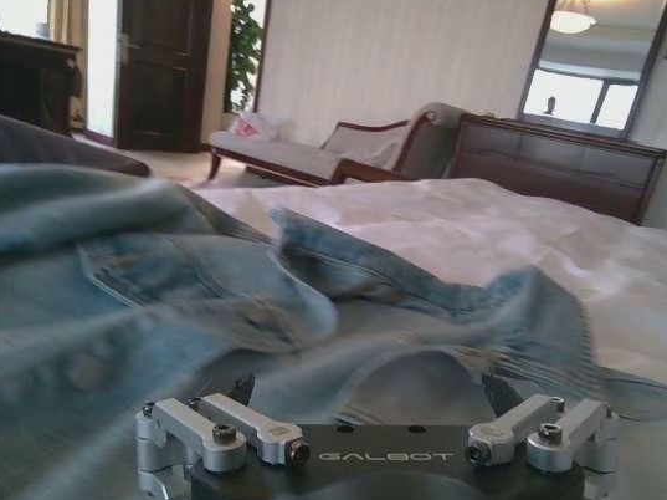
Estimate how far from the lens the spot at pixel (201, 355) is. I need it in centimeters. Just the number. 29.4
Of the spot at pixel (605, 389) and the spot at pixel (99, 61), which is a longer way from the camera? spot at pixel (99, 61)
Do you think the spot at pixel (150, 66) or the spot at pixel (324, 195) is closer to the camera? spot at pixel (324, 195)
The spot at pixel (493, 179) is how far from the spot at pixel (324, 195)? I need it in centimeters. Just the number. 242.8
